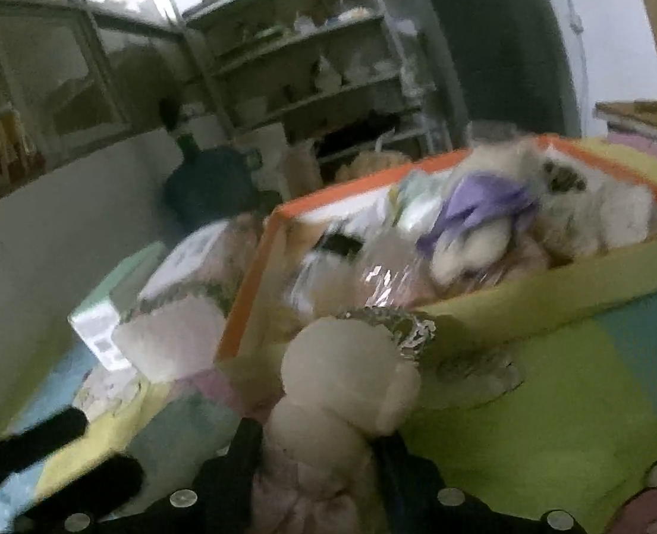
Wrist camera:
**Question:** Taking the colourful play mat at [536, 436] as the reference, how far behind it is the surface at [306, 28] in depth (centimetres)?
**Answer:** 166.0

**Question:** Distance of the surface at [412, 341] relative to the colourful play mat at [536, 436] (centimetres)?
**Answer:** 6.1

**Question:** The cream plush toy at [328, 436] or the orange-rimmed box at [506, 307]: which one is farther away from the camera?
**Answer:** orange-rimmed box

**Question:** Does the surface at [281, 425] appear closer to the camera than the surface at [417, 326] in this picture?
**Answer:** yes

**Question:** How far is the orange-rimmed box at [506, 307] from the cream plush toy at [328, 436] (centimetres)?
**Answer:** 9.5

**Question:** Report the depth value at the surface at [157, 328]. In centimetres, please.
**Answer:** 20.1

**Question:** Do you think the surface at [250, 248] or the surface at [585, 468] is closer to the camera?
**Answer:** surface at [585, 468]

